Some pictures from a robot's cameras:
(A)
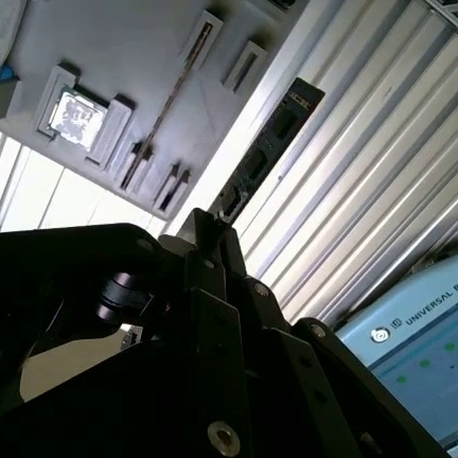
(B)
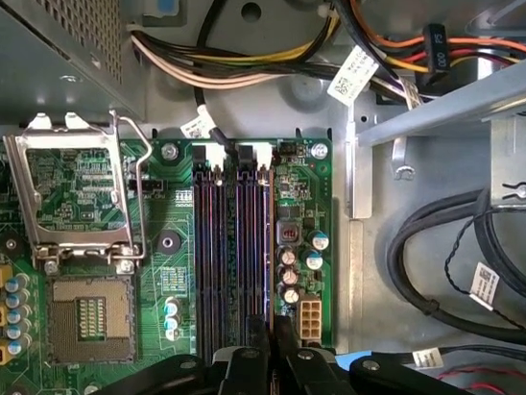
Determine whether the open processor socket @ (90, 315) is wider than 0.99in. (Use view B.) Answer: Yes.
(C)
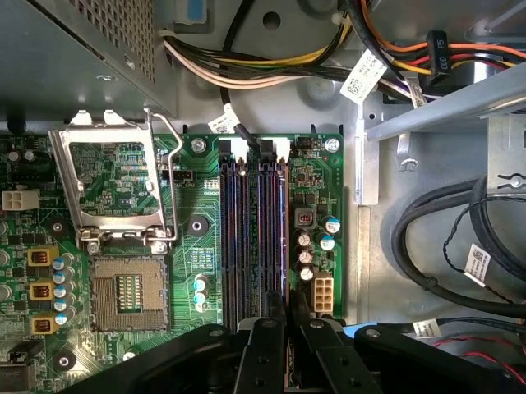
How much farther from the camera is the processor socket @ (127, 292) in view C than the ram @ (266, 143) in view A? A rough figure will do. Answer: 1in.
